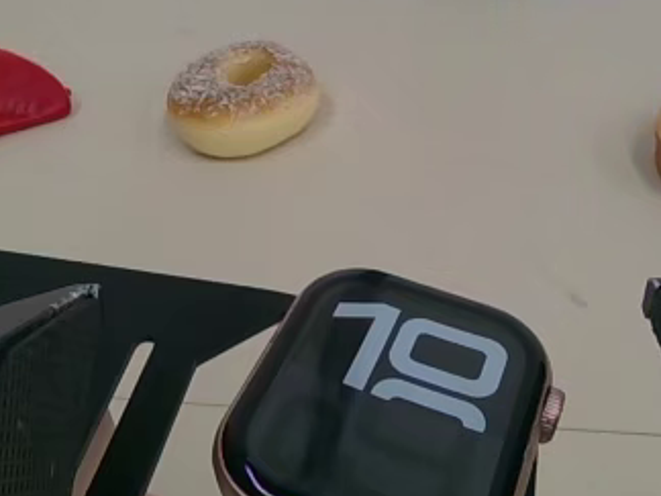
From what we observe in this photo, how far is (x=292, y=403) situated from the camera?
0.10 metres

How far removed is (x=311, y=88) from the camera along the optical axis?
1.463 ft

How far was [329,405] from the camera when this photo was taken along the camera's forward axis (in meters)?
0.10

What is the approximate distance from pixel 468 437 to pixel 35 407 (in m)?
0.05

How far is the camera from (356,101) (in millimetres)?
480

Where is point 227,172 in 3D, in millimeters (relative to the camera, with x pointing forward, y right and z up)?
(431, -56, 41)

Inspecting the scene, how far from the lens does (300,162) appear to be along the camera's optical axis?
0.44 m

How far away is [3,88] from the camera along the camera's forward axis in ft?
1.47

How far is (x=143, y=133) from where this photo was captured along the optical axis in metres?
0.46

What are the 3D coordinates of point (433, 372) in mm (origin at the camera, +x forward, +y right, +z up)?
(106, 13, -16)

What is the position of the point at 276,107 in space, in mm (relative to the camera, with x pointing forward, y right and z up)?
(427, -30, 75)

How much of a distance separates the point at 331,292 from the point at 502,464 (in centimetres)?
3.3

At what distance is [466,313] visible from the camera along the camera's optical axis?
114 mm

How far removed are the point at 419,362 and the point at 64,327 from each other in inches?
1.81

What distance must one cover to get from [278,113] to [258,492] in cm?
34.8

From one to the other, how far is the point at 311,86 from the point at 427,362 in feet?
1.17

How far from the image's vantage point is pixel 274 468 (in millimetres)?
95
